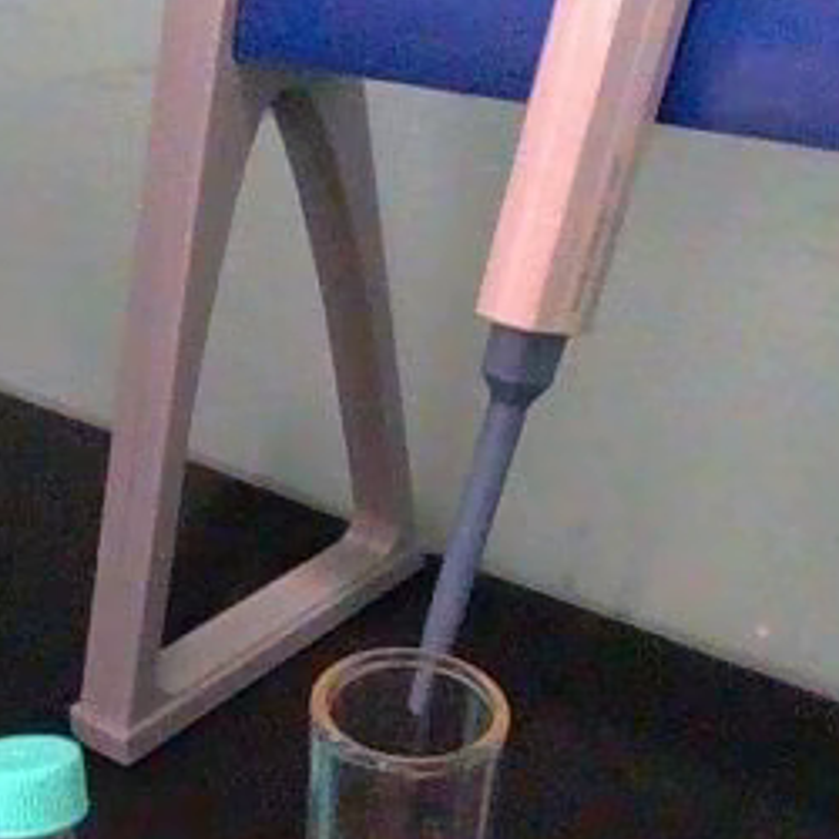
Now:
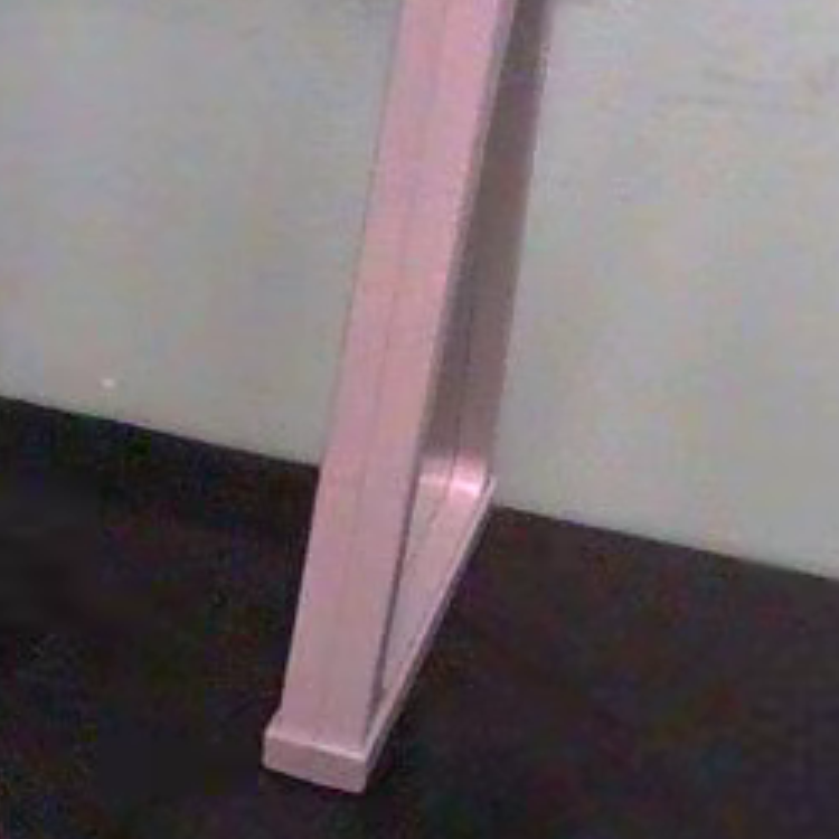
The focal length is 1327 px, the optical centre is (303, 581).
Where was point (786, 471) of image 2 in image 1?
out of view
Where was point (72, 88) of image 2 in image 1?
[771, 340]
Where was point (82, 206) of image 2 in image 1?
[762, 455]
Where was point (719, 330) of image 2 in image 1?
out of view
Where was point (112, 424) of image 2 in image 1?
[762, 676]
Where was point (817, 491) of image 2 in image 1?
out of view
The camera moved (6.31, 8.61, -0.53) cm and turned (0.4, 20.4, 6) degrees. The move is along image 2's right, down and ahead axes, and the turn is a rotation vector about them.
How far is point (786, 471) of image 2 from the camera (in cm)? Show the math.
Match in image 1: out of view, so can't triangulate
Estimated depth ≈ 43.1 cm
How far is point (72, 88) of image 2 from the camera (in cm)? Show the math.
Match in image 1: (771, 340)
Lens distortion: small
Corrected for the turn = (771, 340) rotated by (-0.4, -20.4, -6) degrees = (256, 341)
Parallax in y = 341 − 88 = 253 px
Pixels from centre = 341 − 581 = -240 px
Depth = (focal length × move down − pixels from centre × move ahead) ÷ parallax = (1327 × 8.61 − (-240) × (-0.53)) ÷ 253 = (11425.47 − 127.2) ÷ 253 = 11298.27 ÷ 253 = 44.7 cm
